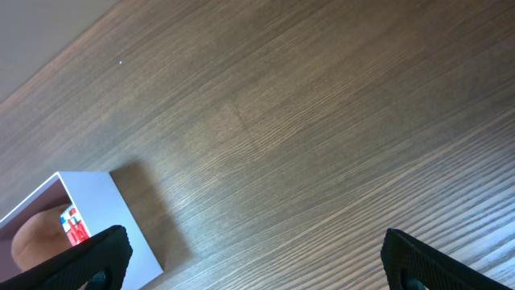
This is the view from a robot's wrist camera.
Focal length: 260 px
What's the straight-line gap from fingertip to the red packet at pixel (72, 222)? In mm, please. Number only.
377
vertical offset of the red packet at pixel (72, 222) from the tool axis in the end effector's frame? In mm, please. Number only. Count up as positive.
-179
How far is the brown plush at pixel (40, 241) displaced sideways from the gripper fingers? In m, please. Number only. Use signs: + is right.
-0.304
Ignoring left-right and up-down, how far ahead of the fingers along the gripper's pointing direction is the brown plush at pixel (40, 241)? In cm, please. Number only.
20.1
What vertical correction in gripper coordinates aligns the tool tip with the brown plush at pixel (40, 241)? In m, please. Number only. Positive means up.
-0.204
